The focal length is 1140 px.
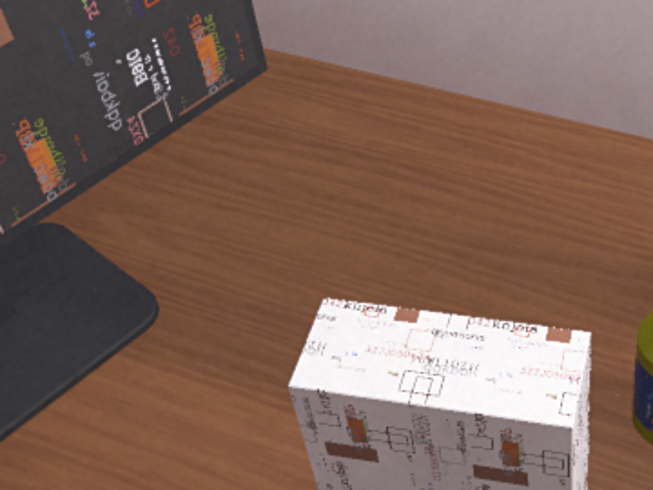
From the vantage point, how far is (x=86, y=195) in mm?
1046

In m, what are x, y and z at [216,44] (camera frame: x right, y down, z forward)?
(-0.087, -0.162, 0.943)

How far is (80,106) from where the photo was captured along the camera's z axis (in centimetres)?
87.9

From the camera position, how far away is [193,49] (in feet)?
3.05

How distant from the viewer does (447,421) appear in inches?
23.19

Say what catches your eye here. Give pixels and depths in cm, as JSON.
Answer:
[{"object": "box", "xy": [448, 447], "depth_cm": 60.6}]

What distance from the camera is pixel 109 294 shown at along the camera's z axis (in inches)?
37.04

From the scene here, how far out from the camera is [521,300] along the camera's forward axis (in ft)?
2.89

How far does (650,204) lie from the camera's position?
93.2 cm

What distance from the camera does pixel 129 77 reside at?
898mm
